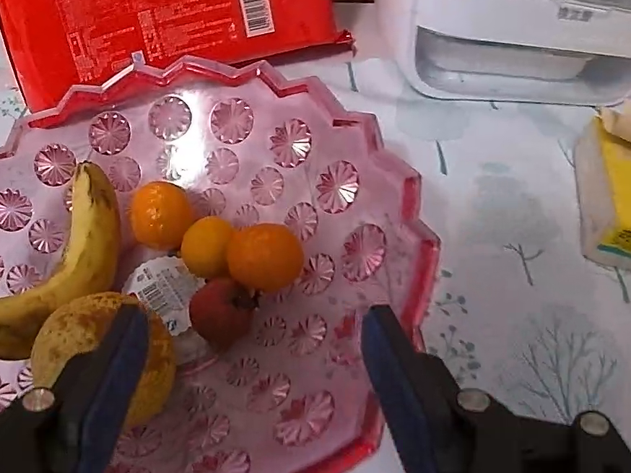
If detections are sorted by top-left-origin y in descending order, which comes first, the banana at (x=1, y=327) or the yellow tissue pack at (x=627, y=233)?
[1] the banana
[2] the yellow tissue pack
1
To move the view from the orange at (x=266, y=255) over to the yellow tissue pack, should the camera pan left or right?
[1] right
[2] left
1
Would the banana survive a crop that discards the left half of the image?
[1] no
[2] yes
1
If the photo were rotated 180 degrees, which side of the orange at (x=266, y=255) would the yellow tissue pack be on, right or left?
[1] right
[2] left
2
